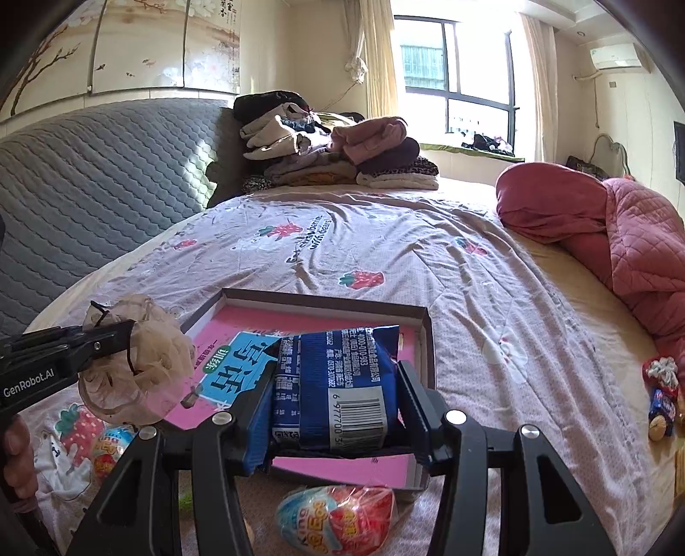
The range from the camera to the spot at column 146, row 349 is 4.7 in.
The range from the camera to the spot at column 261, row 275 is 18.1 in.
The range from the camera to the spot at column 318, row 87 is 80.1 in.
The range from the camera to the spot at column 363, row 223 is 25.4 in.
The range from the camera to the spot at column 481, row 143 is 87.3 in.
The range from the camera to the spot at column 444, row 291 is 15.7 in.
